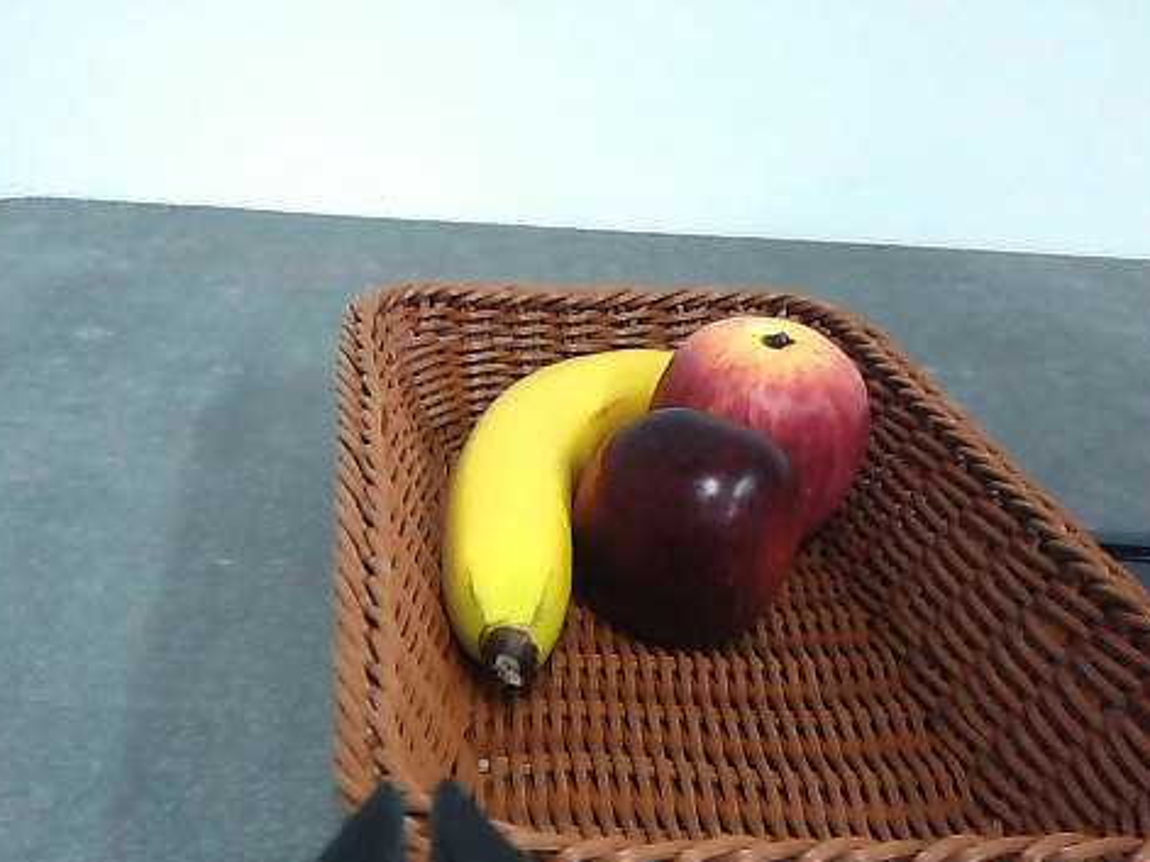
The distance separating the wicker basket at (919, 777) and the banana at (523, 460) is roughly 14cm.
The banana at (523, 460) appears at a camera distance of 33cm.
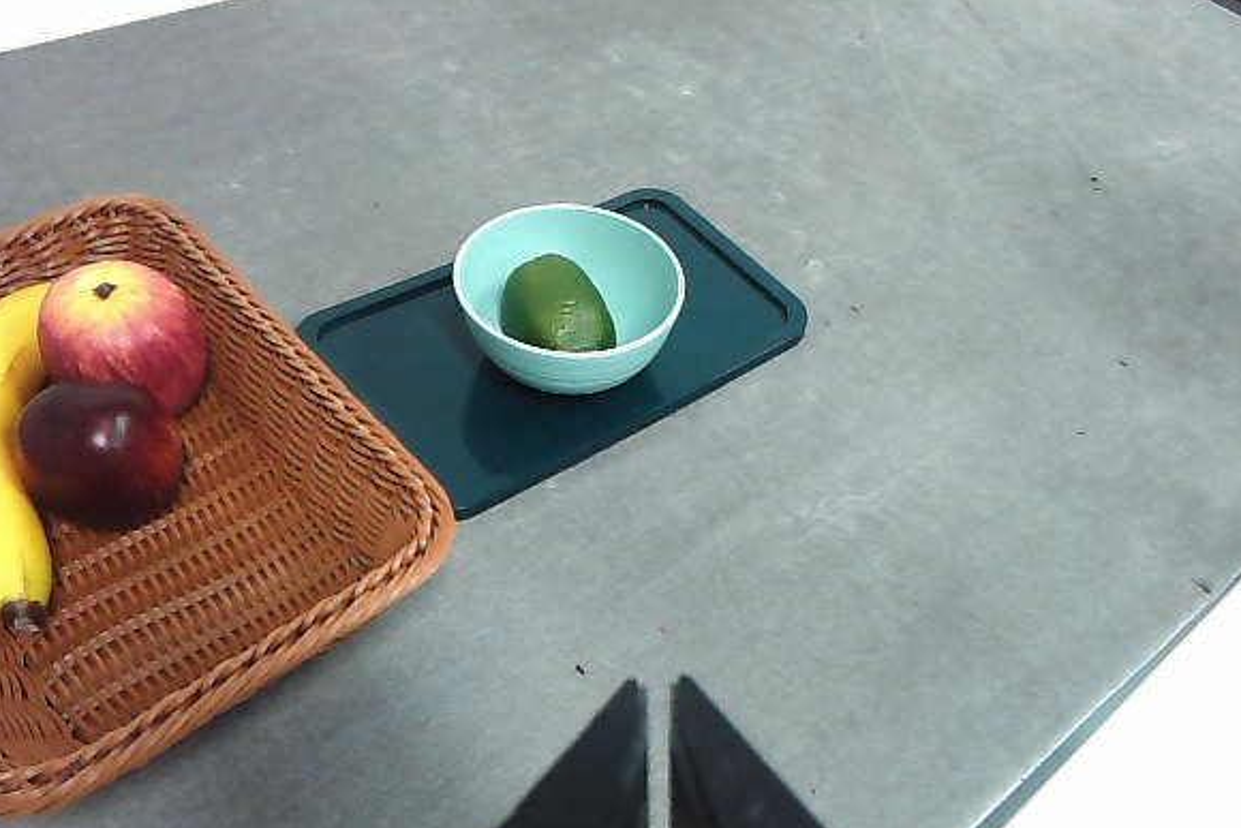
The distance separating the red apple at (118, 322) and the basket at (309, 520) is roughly 12cm.
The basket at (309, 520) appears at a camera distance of 45cm.
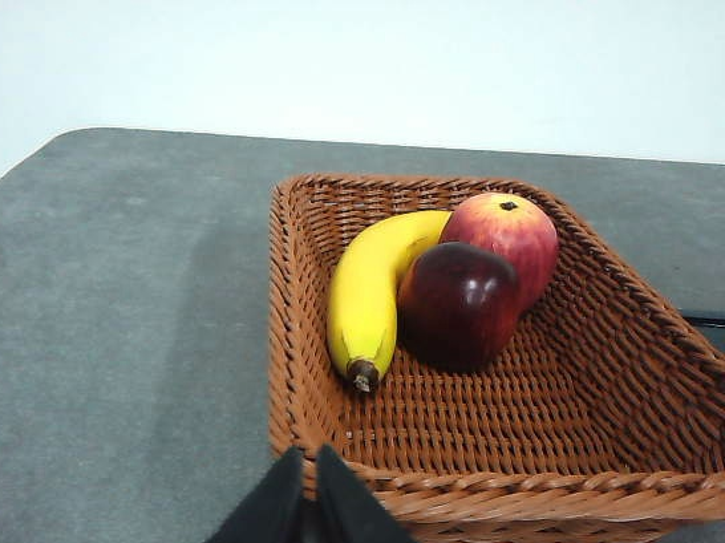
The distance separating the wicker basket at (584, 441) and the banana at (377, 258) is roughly 14cm.
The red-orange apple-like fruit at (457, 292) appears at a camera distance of 30cm.
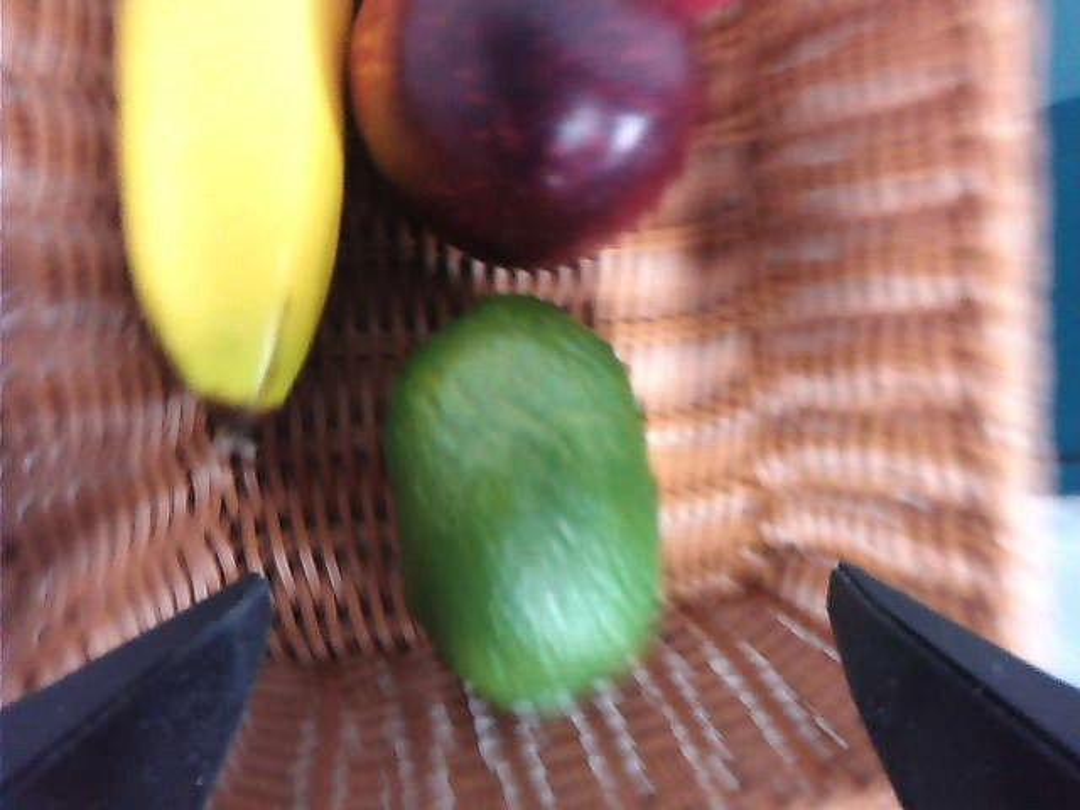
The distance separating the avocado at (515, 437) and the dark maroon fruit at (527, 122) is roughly 5cm.
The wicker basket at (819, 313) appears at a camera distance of 18cm.
